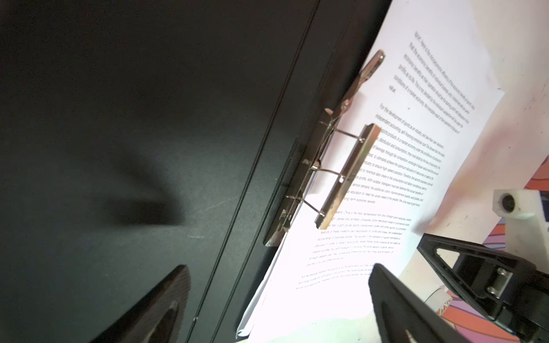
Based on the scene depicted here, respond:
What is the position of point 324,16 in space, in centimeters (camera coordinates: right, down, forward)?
(2.6, -7.4, 10.1)

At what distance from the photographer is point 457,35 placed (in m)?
0.149

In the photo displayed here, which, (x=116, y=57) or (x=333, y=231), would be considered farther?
(x=333, y=231)

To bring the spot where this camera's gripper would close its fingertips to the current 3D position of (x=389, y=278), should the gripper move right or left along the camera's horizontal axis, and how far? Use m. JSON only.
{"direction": "right", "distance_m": 0.049}

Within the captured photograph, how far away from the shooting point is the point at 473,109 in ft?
0.666

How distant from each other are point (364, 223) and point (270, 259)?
4.08 inches

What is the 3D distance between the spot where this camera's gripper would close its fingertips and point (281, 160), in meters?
0.063

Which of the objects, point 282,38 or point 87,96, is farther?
point 282,38

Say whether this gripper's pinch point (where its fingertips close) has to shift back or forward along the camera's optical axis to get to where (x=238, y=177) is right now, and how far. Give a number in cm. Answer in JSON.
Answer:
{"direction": "forward", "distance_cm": 2.0}

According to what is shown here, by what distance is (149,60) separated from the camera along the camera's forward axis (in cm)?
7.7

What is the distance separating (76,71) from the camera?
0.070 meters

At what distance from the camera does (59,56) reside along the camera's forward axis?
6.7 centimetres

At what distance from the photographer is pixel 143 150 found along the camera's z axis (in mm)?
88

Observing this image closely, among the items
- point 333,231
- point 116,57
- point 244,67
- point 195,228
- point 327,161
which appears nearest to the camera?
point 116,57

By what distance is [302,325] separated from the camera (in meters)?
0.227

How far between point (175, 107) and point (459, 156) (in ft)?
0.998

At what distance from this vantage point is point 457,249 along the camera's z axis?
22.0 cm

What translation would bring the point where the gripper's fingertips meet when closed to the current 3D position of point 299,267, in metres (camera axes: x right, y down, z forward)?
(0.022, 0.032, 0.079)

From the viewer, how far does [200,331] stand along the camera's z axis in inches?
5.95

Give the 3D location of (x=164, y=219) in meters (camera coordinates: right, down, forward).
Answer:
(-0.061, 0.026, 0.104)

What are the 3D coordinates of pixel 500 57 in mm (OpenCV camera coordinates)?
(226, -104, 193)

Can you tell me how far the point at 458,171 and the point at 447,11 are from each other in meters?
0.200

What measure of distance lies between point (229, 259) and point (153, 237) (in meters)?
0.053

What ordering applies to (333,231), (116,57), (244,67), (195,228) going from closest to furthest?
(116,57), (244,67), (195,228), (333,231)

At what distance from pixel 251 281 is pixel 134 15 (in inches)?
6.51

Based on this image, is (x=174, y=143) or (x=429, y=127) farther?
(x=429, y=127)

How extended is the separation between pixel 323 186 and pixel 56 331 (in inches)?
6.83
